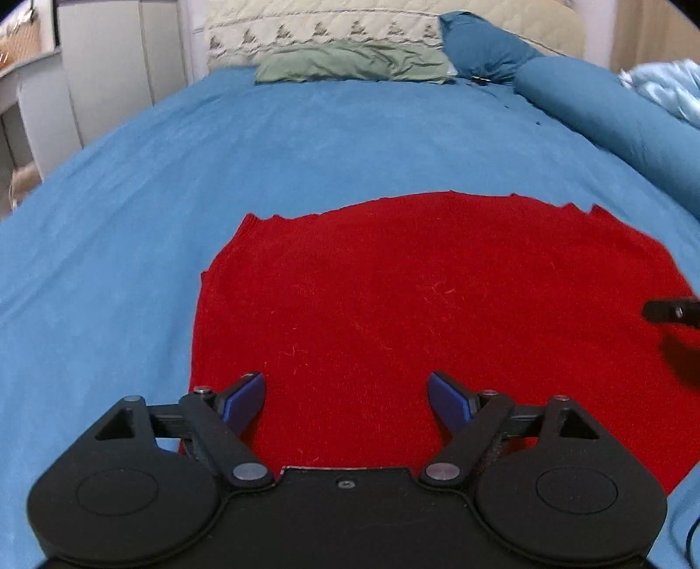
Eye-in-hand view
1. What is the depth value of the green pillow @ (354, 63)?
0.811 m
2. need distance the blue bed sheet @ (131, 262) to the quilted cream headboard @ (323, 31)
1.352 m
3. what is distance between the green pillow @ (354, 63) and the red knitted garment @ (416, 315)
0.989 m
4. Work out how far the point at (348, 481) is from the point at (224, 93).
0.956 m
